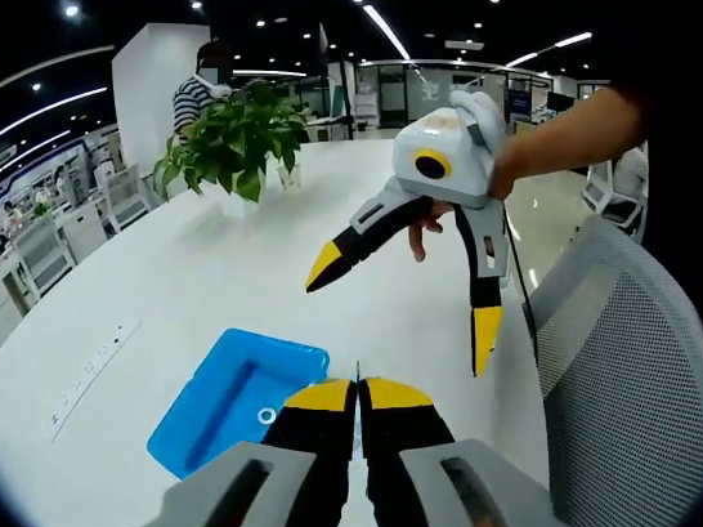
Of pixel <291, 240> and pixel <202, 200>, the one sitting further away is pixel <202, 200>.
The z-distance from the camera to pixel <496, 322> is 16.8 centimeters.
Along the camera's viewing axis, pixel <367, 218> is 23.6 centimeters out.
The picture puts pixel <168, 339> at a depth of 32.2 centimeters.
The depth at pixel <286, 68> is 436.8 centimeters.
